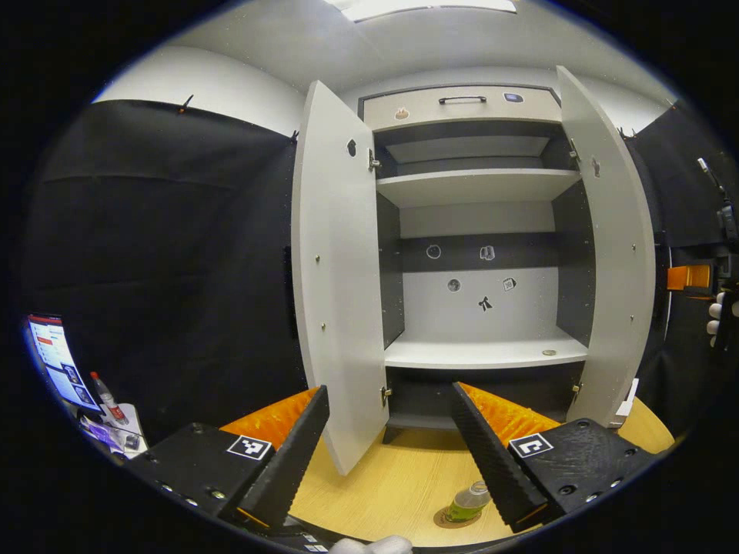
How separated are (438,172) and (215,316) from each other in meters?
0.92

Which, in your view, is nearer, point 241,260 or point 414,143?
point 414,143

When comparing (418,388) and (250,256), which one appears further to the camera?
(250,256)

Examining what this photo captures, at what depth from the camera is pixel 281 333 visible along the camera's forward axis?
107.0 cm

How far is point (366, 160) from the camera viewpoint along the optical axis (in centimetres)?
44.4

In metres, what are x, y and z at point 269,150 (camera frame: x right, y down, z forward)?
(-0.485, -0.676, 0.955)

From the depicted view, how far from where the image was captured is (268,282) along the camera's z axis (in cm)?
102.5

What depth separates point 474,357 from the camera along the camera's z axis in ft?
1.52

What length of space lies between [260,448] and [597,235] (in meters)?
0.55

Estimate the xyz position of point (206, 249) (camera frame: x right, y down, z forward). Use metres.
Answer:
(-0.612, -0.117, 0.773)

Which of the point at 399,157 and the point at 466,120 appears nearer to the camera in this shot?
the point at 466,120

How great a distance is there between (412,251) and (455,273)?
14.7 centimetres

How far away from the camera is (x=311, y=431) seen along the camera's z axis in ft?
0.35

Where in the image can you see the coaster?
[453,518]

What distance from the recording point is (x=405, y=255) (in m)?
0.73

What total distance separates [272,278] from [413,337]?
0.70m

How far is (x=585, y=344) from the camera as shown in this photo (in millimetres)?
360

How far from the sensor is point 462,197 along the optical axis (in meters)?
0.59
